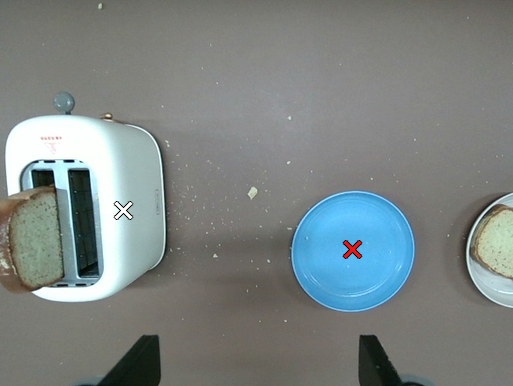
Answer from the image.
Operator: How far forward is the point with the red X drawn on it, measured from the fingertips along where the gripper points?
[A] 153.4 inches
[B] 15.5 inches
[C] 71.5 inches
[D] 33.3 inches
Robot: B
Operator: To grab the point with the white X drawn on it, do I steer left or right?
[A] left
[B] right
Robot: A
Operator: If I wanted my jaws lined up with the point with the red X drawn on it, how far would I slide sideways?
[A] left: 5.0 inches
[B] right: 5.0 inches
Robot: B
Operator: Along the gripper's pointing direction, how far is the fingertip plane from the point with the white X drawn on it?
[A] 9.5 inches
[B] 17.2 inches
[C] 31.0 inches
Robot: A
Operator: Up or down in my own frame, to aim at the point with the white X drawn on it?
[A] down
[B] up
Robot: B
